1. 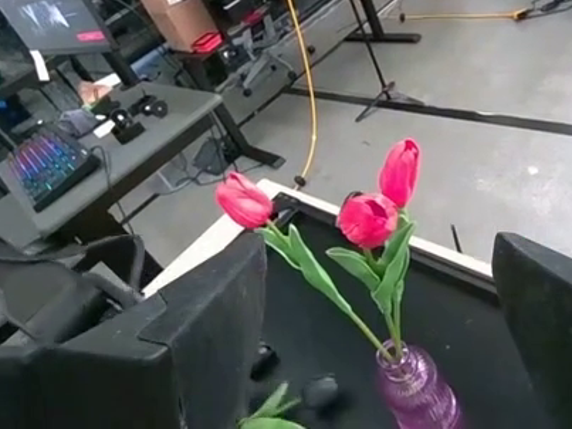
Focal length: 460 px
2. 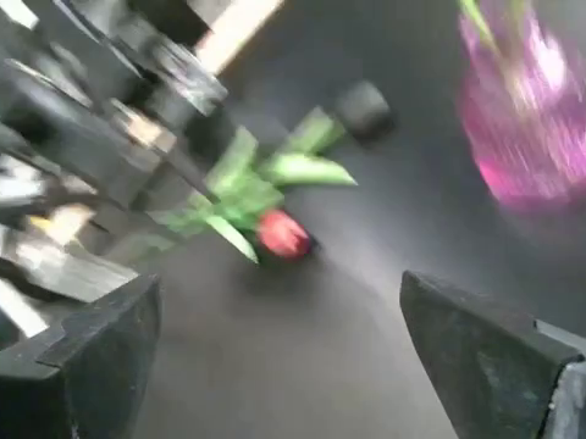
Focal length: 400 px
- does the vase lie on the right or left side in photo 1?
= right
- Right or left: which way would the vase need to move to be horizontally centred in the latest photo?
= left
